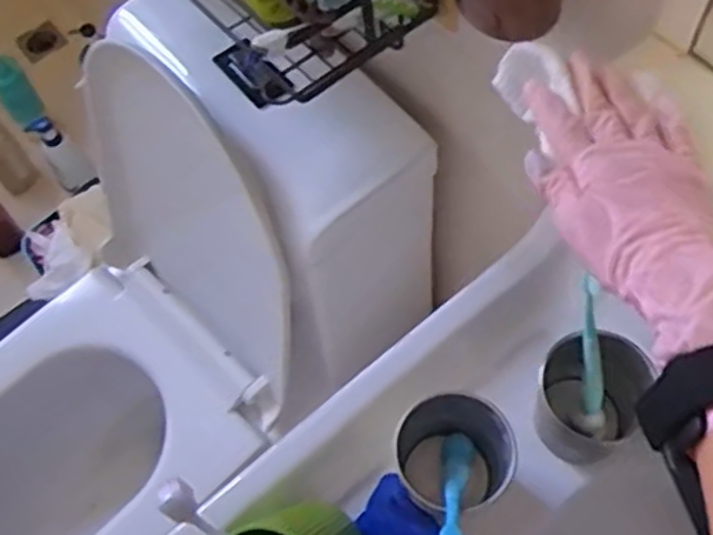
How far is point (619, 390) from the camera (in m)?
0.530
